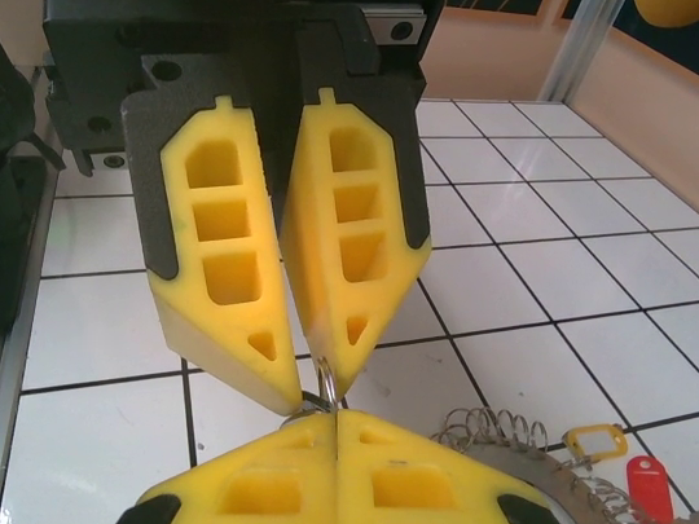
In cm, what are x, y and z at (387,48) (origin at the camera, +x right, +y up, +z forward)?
(1.1, 6.0, 14.4)

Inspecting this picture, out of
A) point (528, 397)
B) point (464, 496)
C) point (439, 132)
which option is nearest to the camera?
point (464, 496)

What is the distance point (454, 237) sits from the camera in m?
0.500

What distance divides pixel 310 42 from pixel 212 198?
0.143 feet

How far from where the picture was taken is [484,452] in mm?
335

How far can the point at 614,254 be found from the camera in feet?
1.735

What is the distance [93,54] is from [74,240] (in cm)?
34.1

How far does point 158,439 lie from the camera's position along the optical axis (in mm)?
300

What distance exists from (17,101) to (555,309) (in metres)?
0.444

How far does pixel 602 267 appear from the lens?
0.508 m

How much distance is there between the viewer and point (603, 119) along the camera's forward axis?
2.606 ft

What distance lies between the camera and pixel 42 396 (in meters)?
0.304

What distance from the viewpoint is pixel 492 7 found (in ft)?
2.393

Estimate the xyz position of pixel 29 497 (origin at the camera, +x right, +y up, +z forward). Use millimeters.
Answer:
(-170, -125, 263)

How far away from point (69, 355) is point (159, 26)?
0.287 meters

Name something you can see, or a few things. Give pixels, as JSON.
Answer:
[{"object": "keyring", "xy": [553, 494]}]

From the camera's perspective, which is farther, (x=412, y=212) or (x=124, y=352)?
(x=124, y=352)

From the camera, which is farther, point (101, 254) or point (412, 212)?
point (101, 254)
